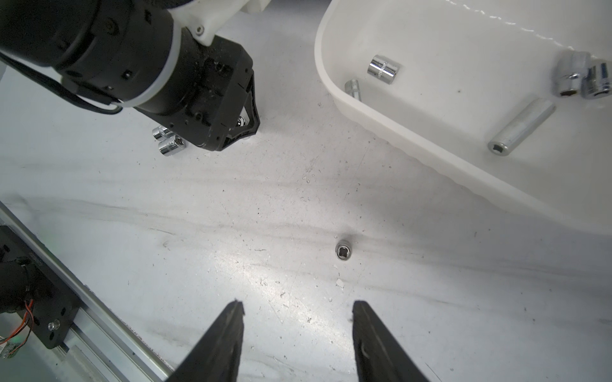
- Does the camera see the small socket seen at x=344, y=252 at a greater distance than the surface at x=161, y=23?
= Yes
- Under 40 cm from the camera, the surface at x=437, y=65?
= Yes
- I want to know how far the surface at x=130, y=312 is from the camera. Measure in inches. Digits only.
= 10.5
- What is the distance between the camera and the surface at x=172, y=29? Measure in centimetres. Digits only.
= 12.0
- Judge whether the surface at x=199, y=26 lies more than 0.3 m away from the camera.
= No
